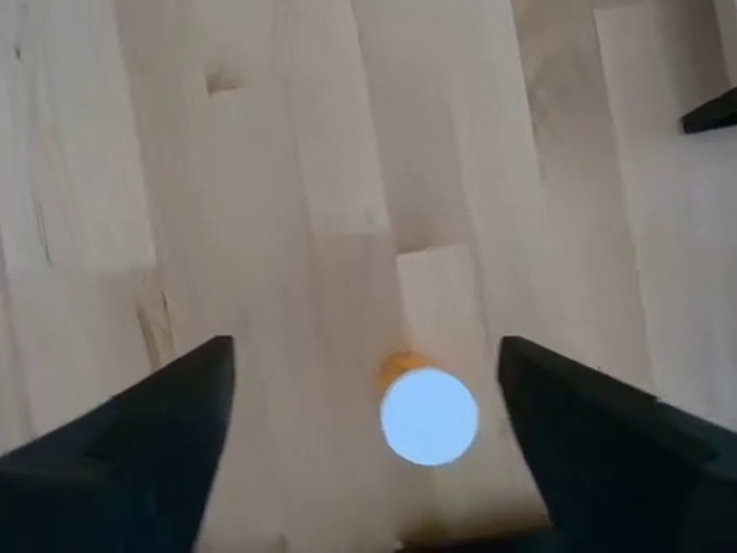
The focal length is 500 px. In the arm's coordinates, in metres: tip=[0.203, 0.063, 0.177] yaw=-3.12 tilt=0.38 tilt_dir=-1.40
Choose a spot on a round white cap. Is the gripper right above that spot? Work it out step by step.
Round white cap: at (430, 412)
Spot straight below the gripper: (361, 306)
Offset right in the picture ≈ 0.031 m
Offset up in the picture ≈ -0.045 m
Picture right, in the arm's axes = (cos(yaw), sin(yaw)) = (cos(-3.12), sin(-3.12)) = (-1.000, -0.022)
Picture up, in the arm's axes = (-sin(yaw), cos(yaw)) = (0.022, -1.000)
Move = offset right × picture right + offset up × picture up = 0.031 × (-1.000, -0.022) + (-0.045) × (0.022, -1.000) = (-0.032, 0.044) m
Goal = tip + move = (0.203, 0.063) + (-0.032, 0.044) = (0.171, 0.107) m
Length of the move = √((-0.032)² + 0.044²) = 0.054 m
Lined up (within 0.02 m)? 0.054 ≥ 0.02, so no
